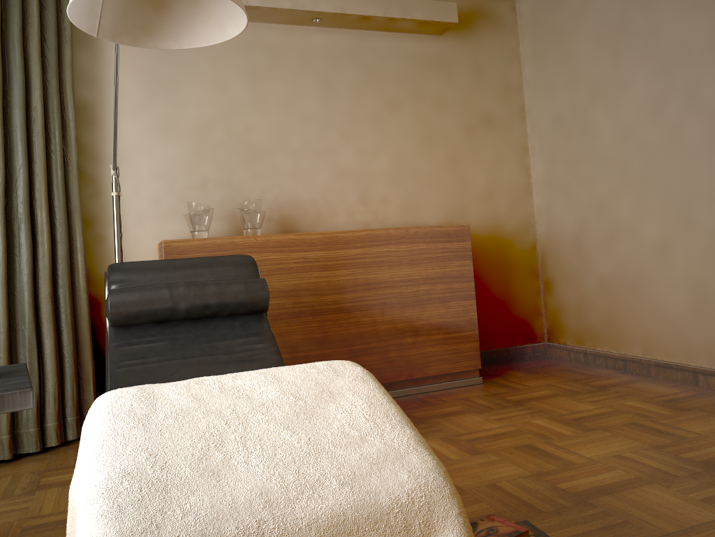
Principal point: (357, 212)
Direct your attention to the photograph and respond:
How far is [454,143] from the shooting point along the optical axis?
404 centimetres

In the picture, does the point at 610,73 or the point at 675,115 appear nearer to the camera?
the point at 675,115

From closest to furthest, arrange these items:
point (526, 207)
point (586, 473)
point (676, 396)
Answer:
point (586, 473) < point (676, 396) < point (526, 207)

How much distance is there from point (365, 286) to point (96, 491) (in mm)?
2310

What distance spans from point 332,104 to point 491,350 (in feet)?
6.13

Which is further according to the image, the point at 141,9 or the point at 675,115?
the point at 675,115

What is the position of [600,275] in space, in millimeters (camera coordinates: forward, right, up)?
(3661, 1445, -369)

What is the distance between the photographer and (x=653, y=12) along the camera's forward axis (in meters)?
3.23

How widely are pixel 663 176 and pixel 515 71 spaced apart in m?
1.40

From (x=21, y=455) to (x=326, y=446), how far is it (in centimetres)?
218

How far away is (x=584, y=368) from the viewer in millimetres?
3689

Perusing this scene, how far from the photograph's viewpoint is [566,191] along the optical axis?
3.91 metres

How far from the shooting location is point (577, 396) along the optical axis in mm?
3021

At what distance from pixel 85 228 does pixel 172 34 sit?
5.68ft

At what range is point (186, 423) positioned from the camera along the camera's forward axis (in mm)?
1159

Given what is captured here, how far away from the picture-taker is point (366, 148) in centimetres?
381

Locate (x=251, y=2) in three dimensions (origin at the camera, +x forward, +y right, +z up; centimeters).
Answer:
(339, -58, 115)

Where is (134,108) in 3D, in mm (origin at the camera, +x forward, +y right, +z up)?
(3341, -1209, 567)

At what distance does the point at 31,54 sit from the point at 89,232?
2.99 feet

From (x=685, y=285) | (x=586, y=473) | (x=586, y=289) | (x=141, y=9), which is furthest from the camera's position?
(x=586, y=289)

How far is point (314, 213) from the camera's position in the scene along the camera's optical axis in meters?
3.65

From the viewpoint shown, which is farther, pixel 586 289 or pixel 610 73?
pixel 586 289

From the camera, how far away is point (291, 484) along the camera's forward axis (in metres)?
1.03
